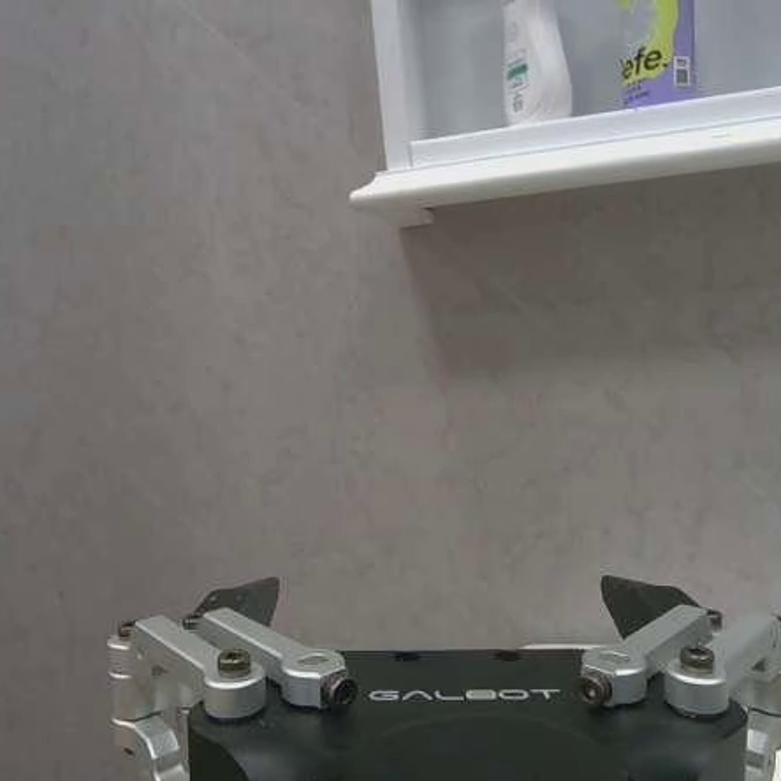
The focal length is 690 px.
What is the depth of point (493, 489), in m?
0.60
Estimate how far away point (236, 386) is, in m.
0.64
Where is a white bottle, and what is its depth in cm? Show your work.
Pixel: (537, 78)
Opposite edges: (506, 62), (566, 61)
Span in pixels = √((566 - 506)² + (62 - 61)²) = 60 px
True span ≈ 3.9 cm
Depth = focal length · true span / span in pixels = 690 · 3.9 / 60 = 44.9 cm
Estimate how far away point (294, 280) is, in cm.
60.5
